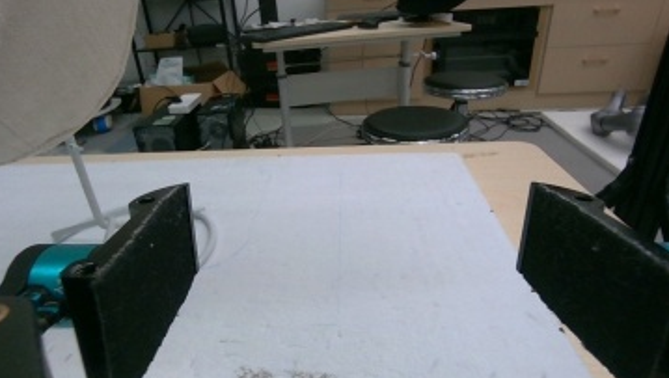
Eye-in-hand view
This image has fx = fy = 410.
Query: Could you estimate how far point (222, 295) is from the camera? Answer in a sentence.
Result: The estimated depth of point (222, 295) from the camera is 10.0 inches.
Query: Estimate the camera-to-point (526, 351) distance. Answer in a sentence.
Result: Along the camera's viewing axis, point (526, 351) is 8.3 inches out.
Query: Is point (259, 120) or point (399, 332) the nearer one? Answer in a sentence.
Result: For point (259, 120) versus point (399, 332), closer to the camera is point (399, 332).
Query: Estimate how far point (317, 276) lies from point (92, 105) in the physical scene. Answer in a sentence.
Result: The segment joining point (92, 105) and point (317, 276) has a length of 6.5 inches.
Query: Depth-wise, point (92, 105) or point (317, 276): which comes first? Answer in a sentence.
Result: Comparing point (92, 105) with point (317, 276), the nearer to the camera is point (92, 105).
